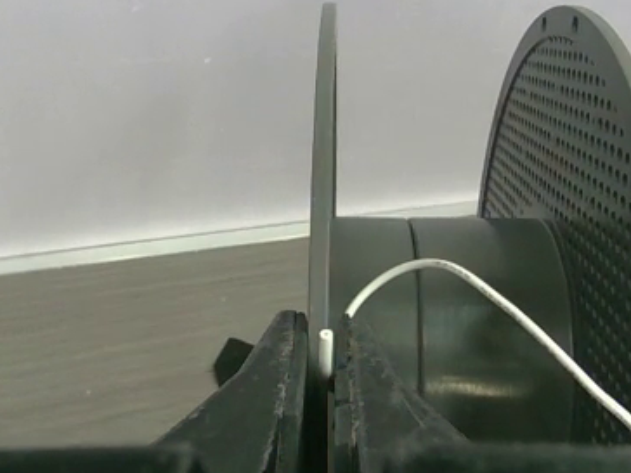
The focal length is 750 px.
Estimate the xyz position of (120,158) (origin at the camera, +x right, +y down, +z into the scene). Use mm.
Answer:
(-198, -80, 767)

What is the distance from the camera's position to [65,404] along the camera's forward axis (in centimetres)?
70.7

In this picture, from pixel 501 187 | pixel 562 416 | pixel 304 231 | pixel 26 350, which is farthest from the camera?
pixel 304 231

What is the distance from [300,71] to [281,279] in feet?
0.777

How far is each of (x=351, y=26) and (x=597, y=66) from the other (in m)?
0.593

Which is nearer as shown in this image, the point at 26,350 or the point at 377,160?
the point at 26,350

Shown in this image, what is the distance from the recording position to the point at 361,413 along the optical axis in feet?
0.296

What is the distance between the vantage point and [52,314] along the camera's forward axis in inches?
30.28

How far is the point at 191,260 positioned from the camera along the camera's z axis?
33.36 inches

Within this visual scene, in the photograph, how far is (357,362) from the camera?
0.110m

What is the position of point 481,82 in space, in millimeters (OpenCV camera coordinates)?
(189, -176, 849)

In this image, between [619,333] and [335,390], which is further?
[619,333]

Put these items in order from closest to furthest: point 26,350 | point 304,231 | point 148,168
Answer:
point 26,350 < point 148,168 < point 304,231

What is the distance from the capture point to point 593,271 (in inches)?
6.60

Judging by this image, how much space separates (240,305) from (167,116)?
0.218m

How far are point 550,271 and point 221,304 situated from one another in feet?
2.144

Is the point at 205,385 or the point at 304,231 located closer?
the point at 205,385

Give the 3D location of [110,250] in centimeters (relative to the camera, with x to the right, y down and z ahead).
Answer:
(-22.8, 1.5, 83.6)

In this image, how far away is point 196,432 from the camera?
85 millimetres

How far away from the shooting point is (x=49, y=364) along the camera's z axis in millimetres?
731

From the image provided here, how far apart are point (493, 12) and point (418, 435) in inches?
30.05

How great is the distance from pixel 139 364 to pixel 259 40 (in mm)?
339

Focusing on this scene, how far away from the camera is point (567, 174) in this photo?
0.597 ft
